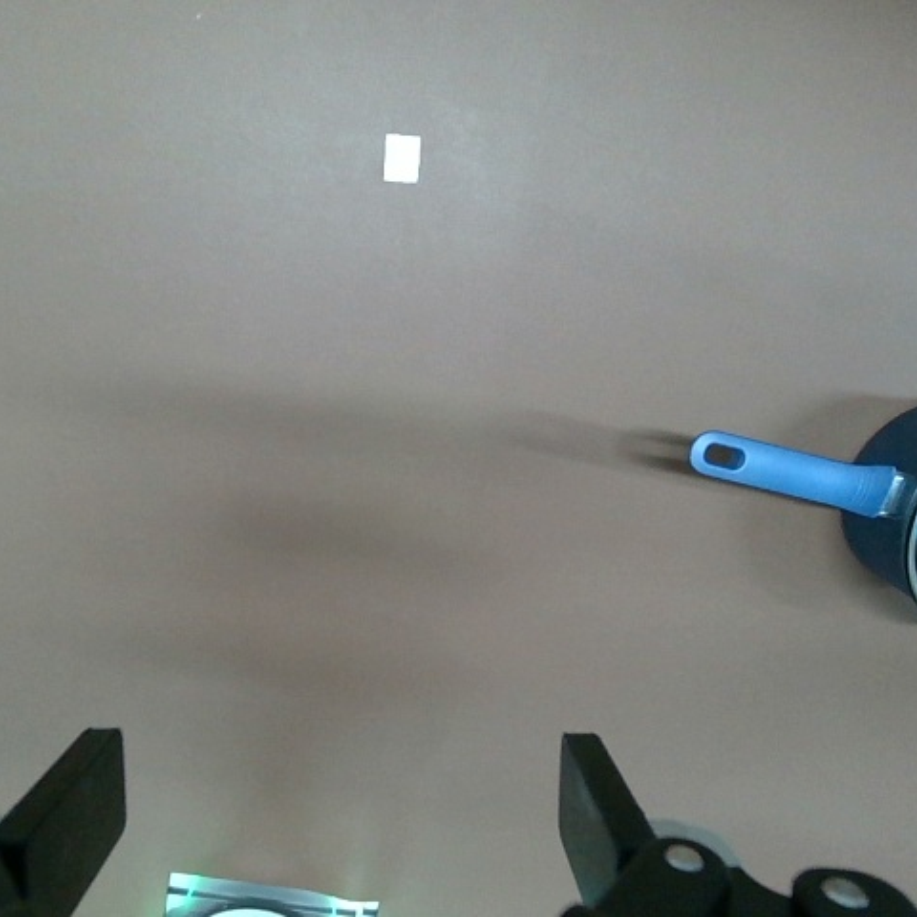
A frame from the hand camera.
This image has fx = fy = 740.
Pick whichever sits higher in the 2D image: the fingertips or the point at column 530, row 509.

The point at column 530, row 509

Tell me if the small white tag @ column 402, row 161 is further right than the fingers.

Yes

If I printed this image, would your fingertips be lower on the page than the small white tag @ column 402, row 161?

Yes

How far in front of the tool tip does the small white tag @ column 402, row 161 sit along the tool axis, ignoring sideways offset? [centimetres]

36.9 centimetres

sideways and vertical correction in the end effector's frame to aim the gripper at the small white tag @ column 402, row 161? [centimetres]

1.7 centimetres right, 24.2 centimetres up

